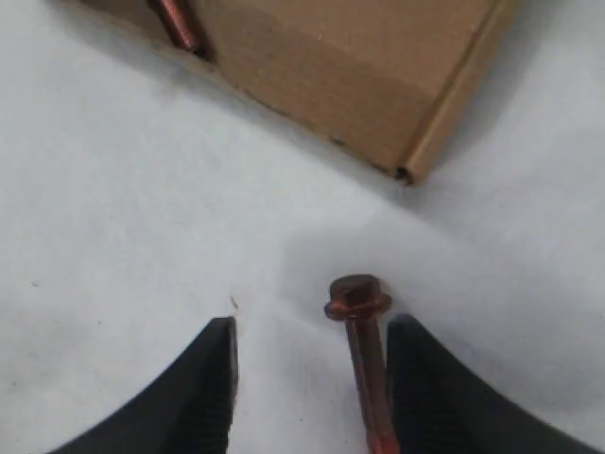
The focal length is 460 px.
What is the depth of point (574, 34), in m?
0.137
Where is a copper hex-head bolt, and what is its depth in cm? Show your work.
Pixel: (364, 359)
Edge pixels: (356, 274), (364, 424)
Size in pixels = √((364 - 356)² + (424 - 274)²) = 150 px
Physical size ≈ 4.8 cm
Depth = focal length · physical size / size in pixels = 460 · 4.8 / 150 = 14.7 cm
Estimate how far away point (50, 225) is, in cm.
16.8
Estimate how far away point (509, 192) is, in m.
0.141
